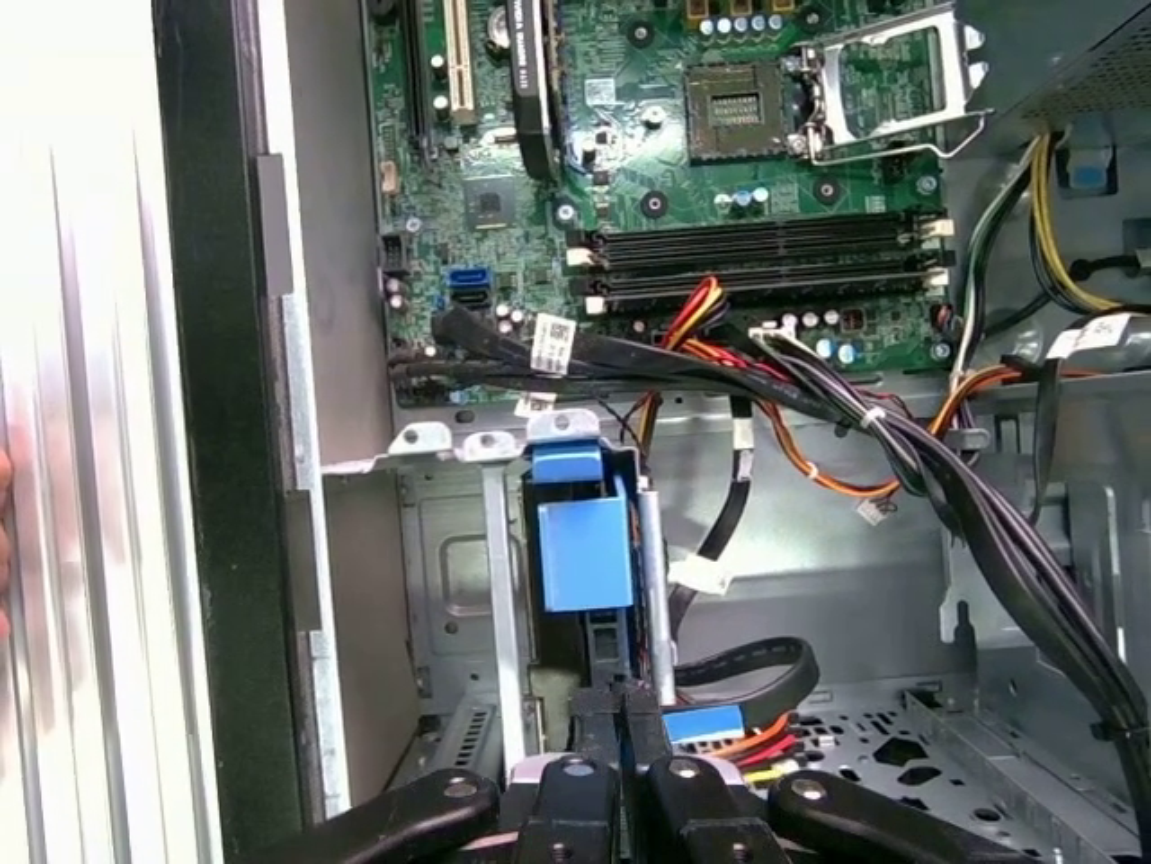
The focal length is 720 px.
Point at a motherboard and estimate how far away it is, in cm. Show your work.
Position in the image: (585, 157)
Endpoints: (378, 186), (939, 186)
Apparent size = 939 − 378 = 561 px
Physical size ≈ 24.1 cm
Distance from the camera = focal length × physical size / apparent size = 720 × 24.1 / 561 = 30.9 cm
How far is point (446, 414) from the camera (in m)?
0.319
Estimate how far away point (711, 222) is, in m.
0.308
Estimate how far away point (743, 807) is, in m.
0.099
